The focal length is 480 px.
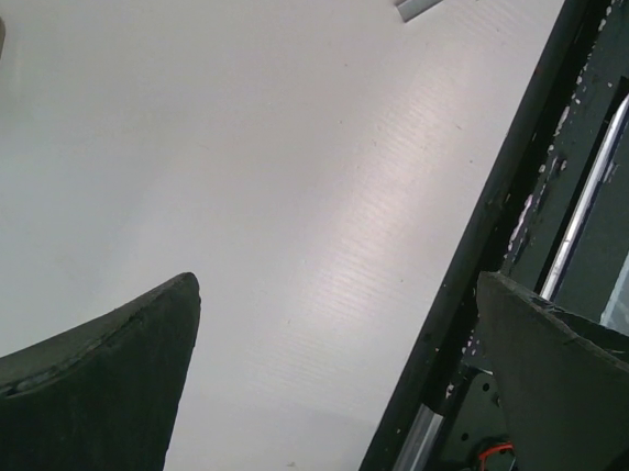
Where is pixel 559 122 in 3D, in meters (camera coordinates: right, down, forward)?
(0.196, -0.091, 0.366)

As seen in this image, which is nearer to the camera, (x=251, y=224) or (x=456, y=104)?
(x=251, y=224)

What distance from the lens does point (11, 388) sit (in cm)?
6.8

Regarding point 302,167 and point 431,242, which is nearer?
point 302,167

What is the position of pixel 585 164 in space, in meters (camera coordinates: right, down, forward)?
(0.224, -0.059, 0.376)

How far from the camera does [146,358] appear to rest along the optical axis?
4.36 inches

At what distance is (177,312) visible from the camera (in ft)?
0.427

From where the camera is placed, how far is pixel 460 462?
1.141 ft

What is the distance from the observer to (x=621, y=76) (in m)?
0.380

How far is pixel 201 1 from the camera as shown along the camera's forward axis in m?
0.281

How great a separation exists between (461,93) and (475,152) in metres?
0.044

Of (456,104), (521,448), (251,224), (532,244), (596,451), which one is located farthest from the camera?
(532,244)

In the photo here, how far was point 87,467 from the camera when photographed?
3.41 inches

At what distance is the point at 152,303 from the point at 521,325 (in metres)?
0.089

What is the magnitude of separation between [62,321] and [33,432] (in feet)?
0.741

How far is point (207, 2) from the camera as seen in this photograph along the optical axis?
0.927 feet

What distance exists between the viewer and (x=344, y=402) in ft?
1.082

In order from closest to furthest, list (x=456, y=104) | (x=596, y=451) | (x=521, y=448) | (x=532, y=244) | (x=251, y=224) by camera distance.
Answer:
(x=596, y=451), (x=521, y=448), (x=251, y=224), (x=456, y=104), (x=532, y=244)

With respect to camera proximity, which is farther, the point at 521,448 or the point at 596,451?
the point at 521,448

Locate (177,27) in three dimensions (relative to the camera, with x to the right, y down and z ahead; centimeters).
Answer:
(-7.9, -12.1, 27.9)

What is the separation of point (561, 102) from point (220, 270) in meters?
0.296

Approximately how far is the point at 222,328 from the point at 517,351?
0.713ft
